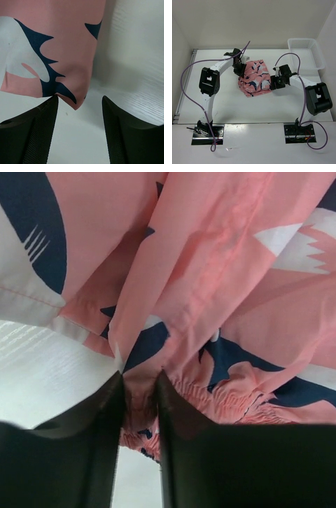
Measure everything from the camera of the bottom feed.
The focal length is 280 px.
Measure the gap from the fingertips to the gathered waistband at pixel x=139, y=395.
Answer:
approximately 0.019 m
